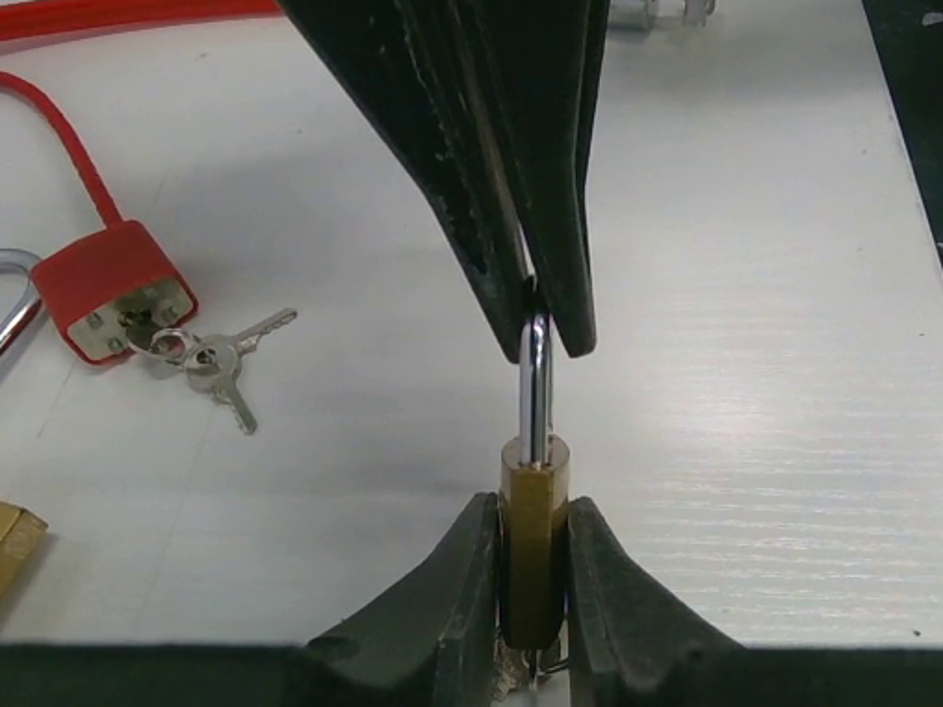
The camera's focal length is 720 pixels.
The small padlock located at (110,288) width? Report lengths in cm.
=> around 3.3 centimeters
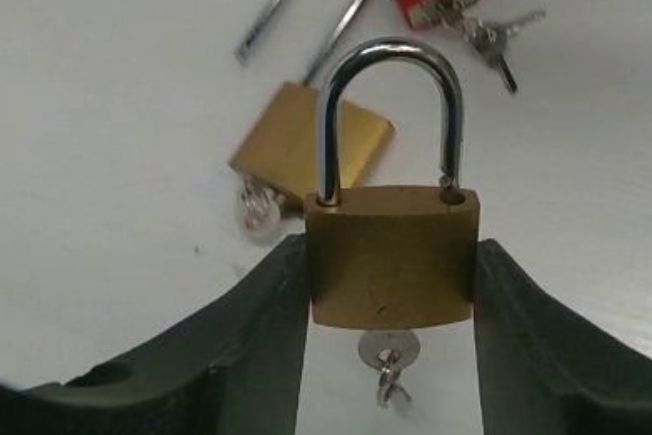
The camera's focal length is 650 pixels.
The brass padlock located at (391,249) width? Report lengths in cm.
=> around 2.9 centimeters
